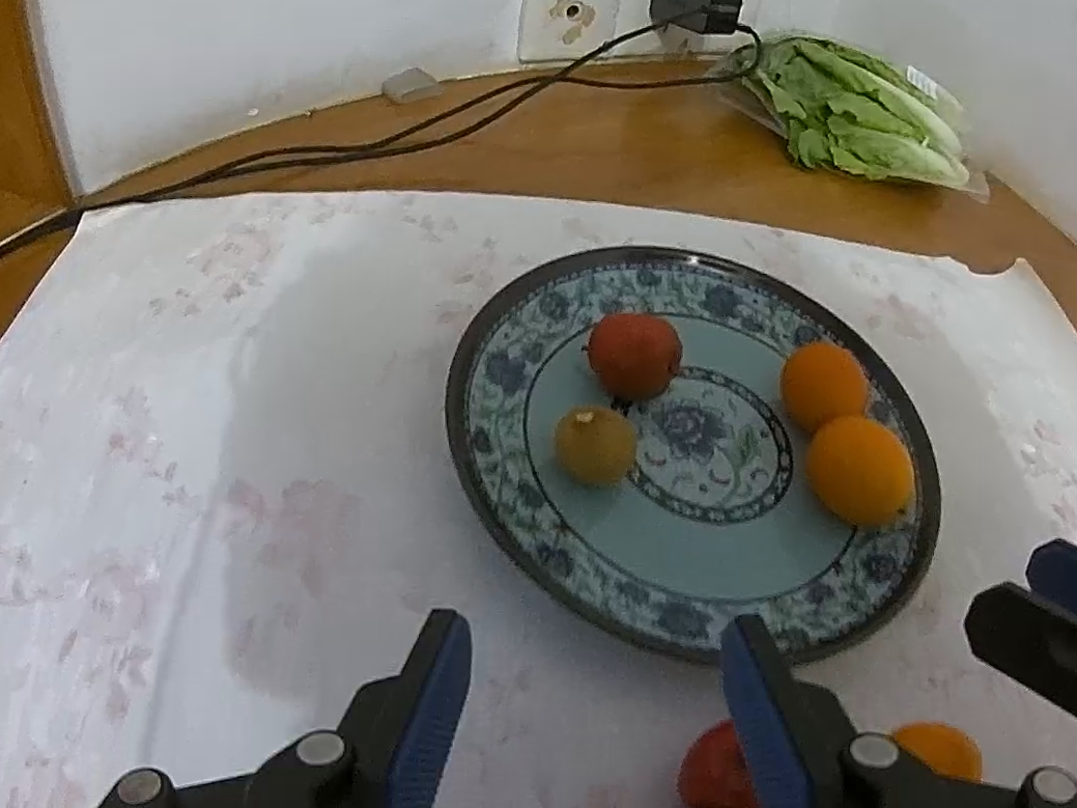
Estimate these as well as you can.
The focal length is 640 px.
If the blue-patterned plate located at 718,530 and the small yellow-green fruit located at 592,436 were each packed in a box cut exactly to size, which box would the blue-patterned plate located at 718,530 go into, the bigger box or the smaller box?
A: the bigger box
B: the smaller box
Answer:
A
In the picture, is moving to the pale floral cloth located at 189,516 from the centre a move away from or towards the left edge?
A: away from
B: towards
Answer:
B
A laser rangefinder at the camera fires one pulse that strikes both the small yellow-green fruit located at 592,436 and the plugged-in charger. Does the reflection off the small yellow-green fruit located at 592,436 come back earlier?
A: no
B: yes
Answer:
B
To bring the camera into contact with one of the plugged-in charger or the small yellow-green fruit located at 592,436, which needs less travel?
A: the small yellow-green fruit
B: the plugged-in charger
Answer:
A
Which item needs a wide doorway for the arm to carry it through, the small yellow-green fruit located at 592,436 or the blue-patterned plate located at 718,530?
A: the small yellow-green fruit
B: the blue-patterned plate
Answer:
B
